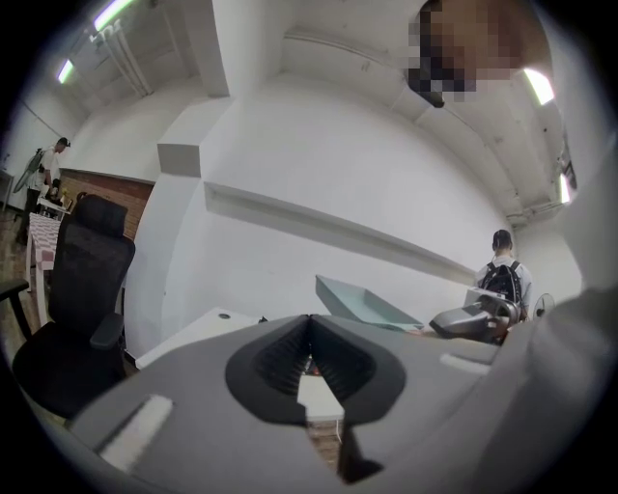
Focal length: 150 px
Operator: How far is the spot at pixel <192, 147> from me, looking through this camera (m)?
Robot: 0.657 meters.
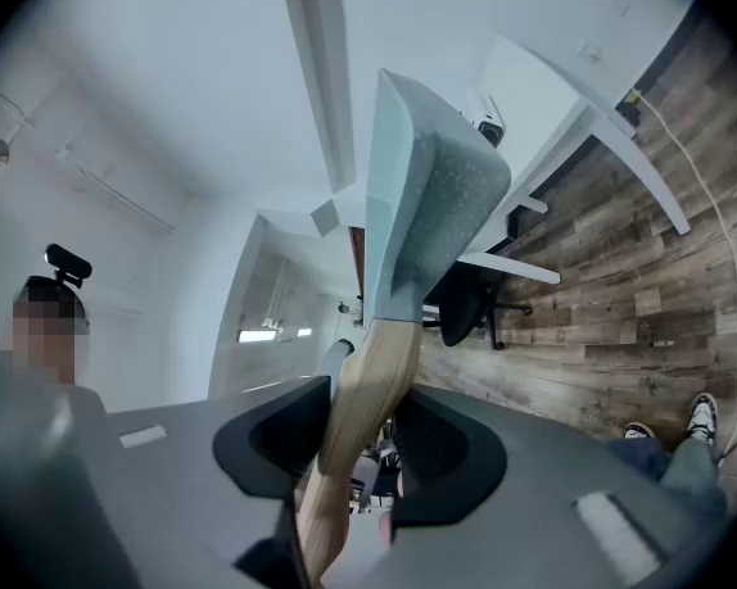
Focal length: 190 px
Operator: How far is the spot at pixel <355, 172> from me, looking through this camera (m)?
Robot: 1.372 meters.
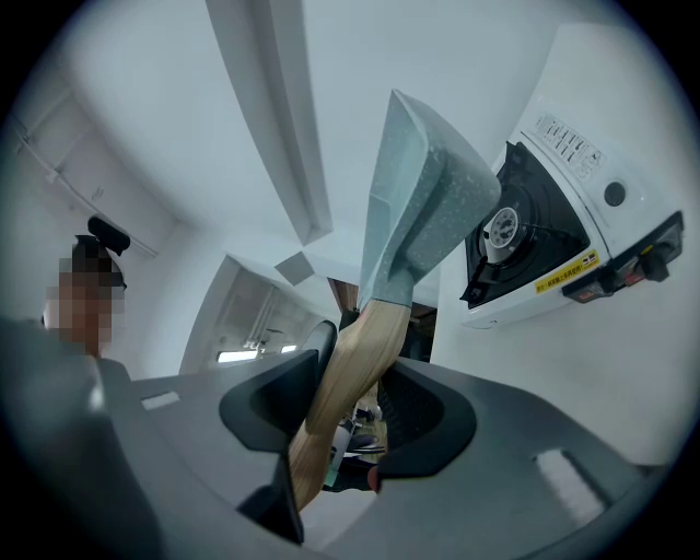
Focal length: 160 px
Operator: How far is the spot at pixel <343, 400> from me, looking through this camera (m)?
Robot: 0.076 meters.
